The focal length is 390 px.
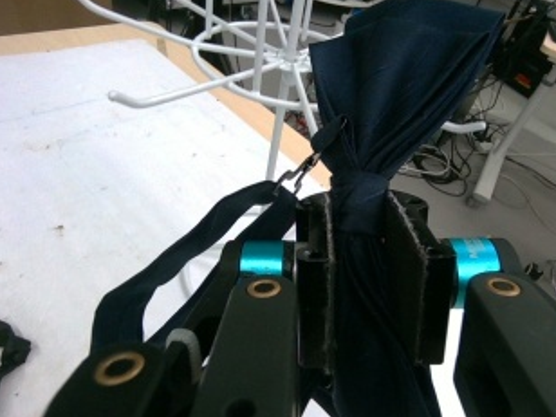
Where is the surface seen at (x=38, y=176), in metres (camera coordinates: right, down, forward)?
(-0.228, -0.031, 0.400)

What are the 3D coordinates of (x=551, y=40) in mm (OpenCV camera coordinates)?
(815, -503, 1089)

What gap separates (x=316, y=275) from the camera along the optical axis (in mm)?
77

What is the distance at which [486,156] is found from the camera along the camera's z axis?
180.5 centimetres

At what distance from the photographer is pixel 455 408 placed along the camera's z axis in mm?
294

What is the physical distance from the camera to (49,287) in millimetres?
322

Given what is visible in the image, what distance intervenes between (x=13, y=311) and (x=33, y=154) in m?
0.181

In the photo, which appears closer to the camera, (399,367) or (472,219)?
(399,367)

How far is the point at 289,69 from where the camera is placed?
0.208m

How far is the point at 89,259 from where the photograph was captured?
344mm

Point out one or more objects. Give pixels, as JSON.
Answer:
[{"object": "strap", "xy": [179, 257]}, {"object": "dark blue bow tie", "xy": [387, 111]}]

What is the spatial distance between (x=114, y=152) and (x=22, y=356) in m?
0.228

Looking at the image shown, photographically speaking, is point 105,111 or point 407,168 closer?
point 105,111

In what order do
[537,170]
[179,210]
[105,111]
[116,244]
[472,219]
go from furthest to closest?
[537,170]
[472,219]
[105,111]
[179,210]
[116,244]

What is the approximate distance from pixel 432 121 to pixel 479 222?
1.563 metres

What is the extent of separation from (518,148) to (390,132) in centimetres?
222.7

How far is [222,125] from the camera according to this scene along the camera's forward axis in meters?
0.505

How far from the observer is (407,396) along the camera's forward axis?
8.8 centimetres
